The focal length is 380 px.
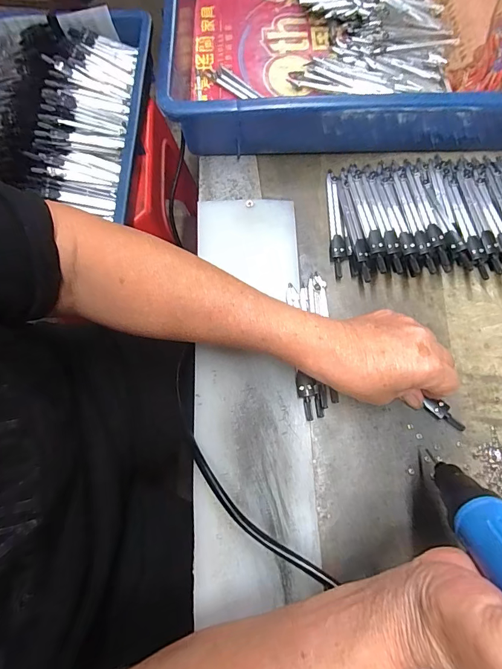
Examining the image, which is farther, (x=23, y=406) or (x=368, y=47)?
(x=368, y=47)

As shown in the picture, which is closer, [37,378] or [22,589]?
[22,589]

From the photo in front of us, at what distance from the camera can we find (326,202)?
37.0 centimetres

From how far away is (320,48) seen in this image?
0.410 meters

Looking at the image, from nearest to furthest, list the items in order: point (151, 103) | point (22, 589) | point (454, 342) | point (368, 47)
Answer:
1. point (22, 589)
2. point (454, 342)
3. point (368, 47)
4. point (151, 103)

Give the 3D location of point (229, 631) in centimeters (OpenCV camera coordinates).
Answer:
(-1.2, 18.0, 24.3)

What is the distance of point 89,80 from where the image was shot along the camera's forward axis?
529 millimetres

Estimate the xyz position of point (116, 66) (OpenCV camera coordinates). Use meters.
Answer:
(-0.203, -0.404, 0.560)

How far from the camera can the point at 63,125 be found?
0.497m

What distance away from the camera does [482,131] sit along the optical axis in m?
0.366

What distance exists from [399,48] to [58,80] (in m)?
0.437

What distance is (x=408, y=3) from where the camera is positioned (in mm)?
384

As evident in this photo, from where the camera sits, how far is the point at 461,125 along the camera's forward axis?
0.365m

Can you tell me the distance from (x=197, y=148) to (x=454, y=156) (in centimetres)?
26.0

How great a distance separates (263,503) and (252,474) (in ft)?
0.071

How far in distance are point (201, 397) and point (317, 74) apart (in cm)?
35.3

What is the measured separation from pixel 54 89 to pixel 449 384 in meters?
0.586

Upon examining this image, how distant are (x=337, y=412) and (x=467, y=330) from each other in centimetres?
13.9

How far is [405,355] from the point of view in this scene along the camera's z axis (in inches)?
10.34

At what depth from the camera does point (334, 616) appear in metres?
0.216

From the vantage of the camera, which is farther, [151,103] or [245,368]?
[151,103]

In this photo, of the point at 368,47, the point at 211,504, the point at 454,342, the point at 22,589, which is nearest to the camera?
the point at 22,589

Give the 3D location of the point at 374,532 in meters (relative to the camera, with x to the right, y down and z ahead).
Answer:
(0.095, 0.150, 0.299)
